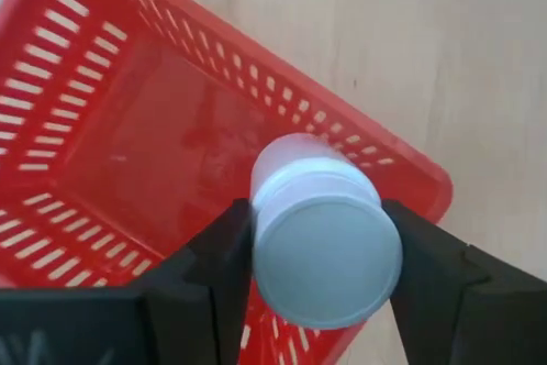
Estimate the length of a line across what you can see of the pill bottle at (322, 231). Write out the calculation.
Physical size ≈ 3.3 cm
Opposite edges: (254, 233), (396, 229)
Apparent size = sqrt((396 - 254)^2 + (233 - 229)^2) = 142 px
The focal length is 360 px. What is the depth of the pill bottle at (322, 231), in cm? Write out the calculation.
Distance from the camera = focal length * physical size / apparent size = 360 * 3.3 / 142 = 8.4 cm
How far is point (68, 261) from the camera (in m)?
0.136
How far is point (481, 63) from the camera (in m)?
0.161
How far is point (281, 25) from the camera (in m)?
0.162
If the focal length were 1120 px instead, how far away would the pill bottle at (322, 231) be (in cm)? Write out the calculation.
Distance from the camera = focal length * physical size / apparent size = 1120 * 3.3 / 142 = 26.0 cm
